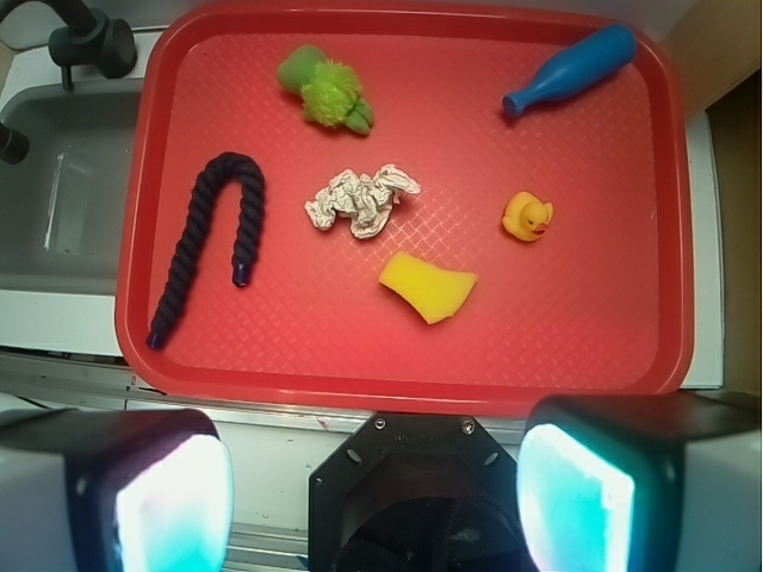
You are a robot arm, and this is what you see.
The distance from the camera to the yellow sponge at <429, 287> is 11 inches.
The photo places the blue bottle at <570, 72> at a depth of 11 inches.
